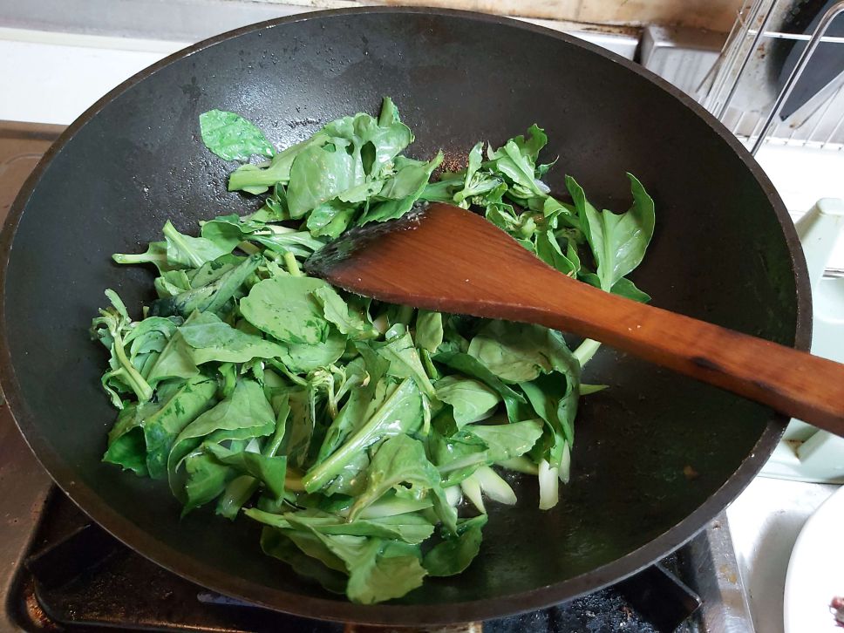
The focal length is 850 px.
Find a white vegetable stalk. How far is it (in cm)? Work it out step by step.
Location: (547, 486)
Endpoints: (547, 459), (548, 509)
Size in pixels = √((548 - 547)² + (509 - 459)²) = 50 px
Actual size ≈ 2.0 cm
Distance = focal length × actual size / size in pixels = 850 × 2.0 / 50 = 34.0 cm
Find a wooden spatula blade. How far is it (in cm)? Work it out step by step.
Location: (433, 263)
Endpoints: (313, 255), (575, 282)
Size in pixels = √((575 - 313)² + (282 - 255)²) = 263 px
Actual size ≈ 11.0 cm
Distance = focal length × actual size / size in pixels = 850 × 11.0 / 263 = 35.6 cm
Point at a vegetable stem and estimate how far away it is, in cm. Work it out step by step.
Location: (356, 441)
Endpoints: (307, 490), (413, 384)
Size in pixels = √((413 - 307)² + (490 - 384)²) = 150 px
Actual size ≈ 5.6 cm
Distance = focal length × actual size / size in pixels = 850 × 5.6 / 150 = 31.7 cm
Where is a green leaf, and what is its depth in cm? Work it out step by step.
Location: (355, 527)
Endpoints: (247, 515), (432, 531)
Size in pixels = √((432 - 247)² + (531 - 515)²) = 186 px
Actual size ≈ 6.6 cm
Distance = focal length × actual size / size in pixels = 850 × 6.6 / 186 = 30.2 cm
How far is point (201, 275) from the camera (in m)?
0.369
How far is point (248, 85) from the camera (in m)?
0.402
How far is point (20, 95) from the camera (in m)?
0.446
